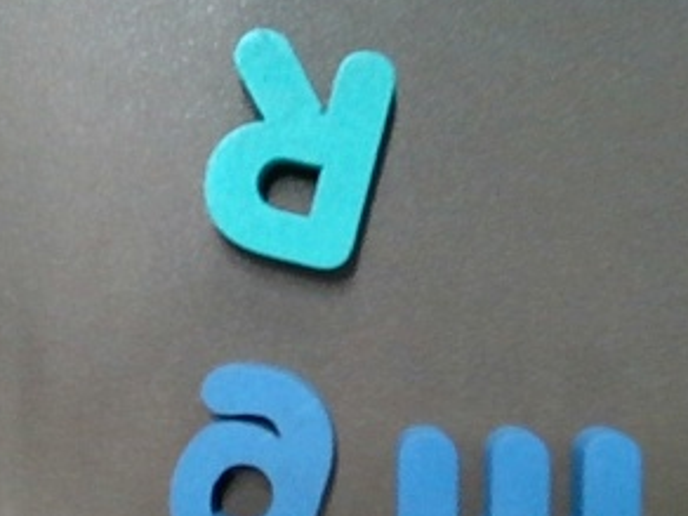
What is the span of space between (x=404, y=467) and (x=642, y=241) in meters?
0.051

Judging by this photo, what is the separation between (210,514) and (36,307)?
46mm

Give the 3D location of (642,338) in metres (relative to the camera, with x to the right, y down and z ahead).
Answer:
(0.046, 0.013, 0.152)

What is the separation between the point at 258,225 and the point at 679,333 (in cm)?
6.8

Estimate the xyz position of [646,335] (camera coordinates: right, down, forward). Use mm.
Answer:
(47, 13, 152)

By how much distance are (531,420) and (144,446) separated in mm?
63

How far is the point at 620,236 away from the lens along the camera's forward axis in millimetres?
152

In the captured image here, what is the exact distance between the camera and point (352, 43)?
152mm

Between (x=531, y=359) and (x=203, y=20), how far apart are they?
7.6cm

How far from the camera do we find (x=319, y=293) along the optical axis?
0.494ft

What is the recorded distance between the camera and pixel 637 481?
14.5cm

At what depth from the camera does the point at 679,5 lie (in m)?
0.154

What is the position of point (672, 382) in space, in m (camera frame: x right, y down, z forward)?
(0.051, 0.020, 0.152)

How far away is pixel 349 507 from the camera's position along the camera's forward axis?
0.149m

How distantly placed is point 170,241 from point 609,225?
0.069m

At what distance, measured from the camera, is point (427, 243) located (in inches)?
5.96

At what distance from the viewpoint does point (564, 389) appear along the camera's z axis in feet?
0.496

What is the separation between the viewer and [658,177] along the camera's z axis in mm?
153
